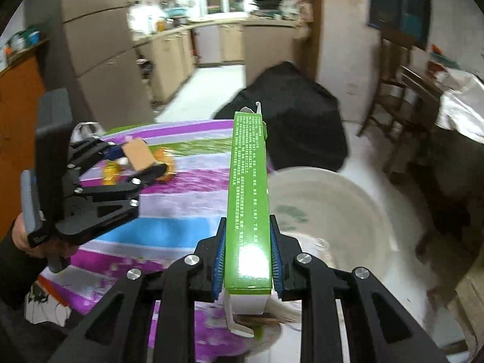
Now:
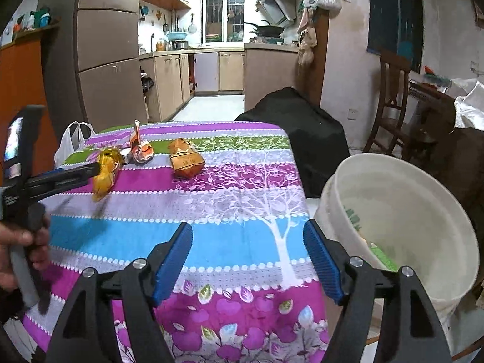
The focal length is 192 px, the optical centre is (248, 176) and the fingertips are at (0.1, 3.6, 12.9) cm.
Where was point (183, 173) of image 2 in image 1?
[160, 179]
